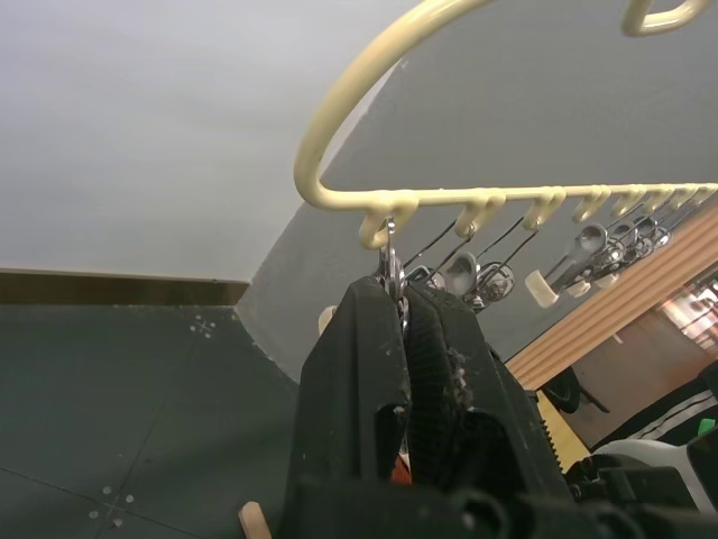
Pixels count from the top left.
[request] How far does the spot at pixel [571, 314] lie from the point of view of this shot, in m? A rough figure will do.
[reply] 0.56 m
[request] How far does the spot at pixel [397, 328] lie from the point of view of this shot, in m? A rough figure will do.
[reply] 0.07 m
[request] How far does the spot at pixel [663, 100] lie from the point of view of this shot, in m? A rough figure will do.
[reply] 0.61 m
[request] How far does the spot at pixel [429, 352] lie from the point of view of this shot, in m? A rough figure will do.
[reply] 0.07 m
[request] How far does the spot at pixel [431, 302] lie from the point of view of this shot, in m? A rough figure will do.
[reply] 0.08 m
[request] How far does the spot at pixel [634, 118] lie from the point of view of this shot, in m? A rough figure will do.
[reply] 0.66 m
